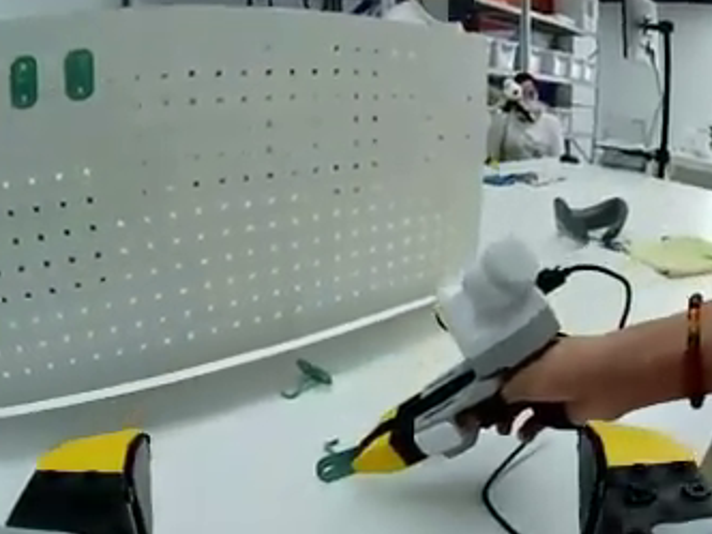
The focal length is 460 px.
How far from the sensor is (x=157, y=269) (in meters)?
0.41

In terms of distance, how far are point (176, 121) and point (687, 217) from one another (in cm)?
130.6

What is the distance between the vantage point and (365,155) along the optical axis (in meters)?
0.50

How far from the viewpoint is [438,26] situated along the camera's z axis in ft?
1.63

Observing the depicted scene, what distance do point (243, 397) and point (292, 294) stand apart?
13.0cm

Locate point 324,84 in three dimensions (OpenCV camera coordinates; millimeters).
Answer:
(-32, -187, 441)

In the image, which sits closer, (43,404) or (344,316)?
(43,404)

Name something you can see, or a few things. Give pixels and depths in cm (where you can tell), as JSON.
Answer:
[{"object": "red bracelet", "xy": [693, 350]}, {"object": "white pegboard", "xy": [196, 202], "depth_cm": 40.9}, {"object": "loose green hook", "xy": [307, 378], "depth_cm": 46.7}]

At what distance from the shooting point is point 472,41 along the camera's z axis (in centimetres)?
53.6

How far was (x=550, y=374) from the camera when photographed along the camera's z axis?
26.4 centimetres

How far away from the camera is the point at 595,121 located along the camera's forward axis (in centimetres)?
437.0

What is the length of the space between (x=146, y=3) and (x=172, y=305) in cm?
256.7

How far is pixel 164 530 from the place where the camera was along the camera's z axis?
0.895 feet

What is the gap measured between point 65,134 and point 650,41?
2.42 meters

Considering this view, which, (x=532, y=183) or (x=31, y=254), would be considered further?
(x=532, y=183)

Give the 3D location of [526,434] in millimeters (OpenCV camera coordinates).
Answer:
(126, 127, 307)

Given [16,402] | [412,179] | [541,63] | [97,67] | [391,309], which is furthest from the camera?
[541,63]

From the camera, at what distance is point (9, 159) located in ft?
0.96
